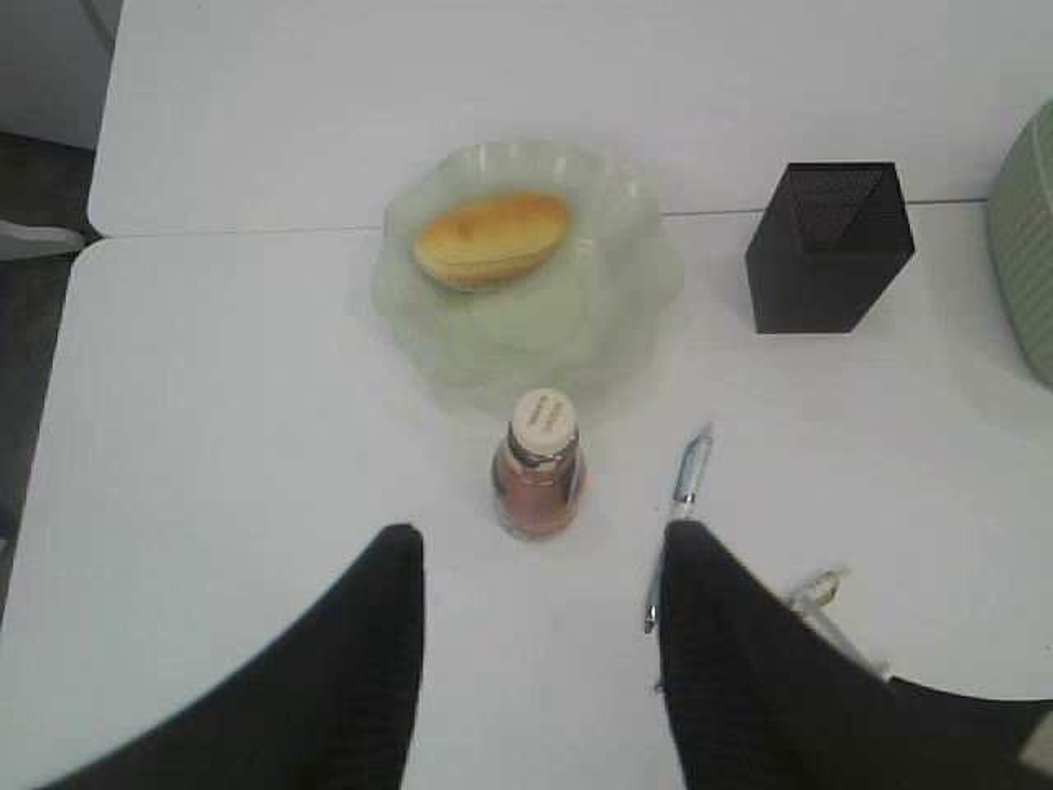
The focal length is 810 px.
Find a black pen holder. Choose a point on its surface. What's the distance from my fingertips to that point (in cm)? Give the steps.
Where the fingertips would meet: pixel (542, 581), depth ≈ 12.0 cm
Black pen holder: pixel (802, 270), depth ≈ 52.4 cm
Ahead = object depth - fingertip depth = 52.4 - 12.0 = 40.4 cm
Right of the fingertips ≈ 17.5 cm
Down from the fingertips ≈ -9.5 cm
Straight-line distance = √(ahead² + right² + down²) = √(40.4² + 17.5² + (-9.5)²) = 45.0 cm
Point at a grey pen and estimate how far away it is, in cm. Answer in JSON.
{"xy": [696, 453], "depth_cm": 55.6}
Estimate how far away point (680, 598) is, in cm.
10.5
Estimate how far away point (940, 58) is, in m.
0.712
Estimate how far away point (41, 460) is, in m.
0.560
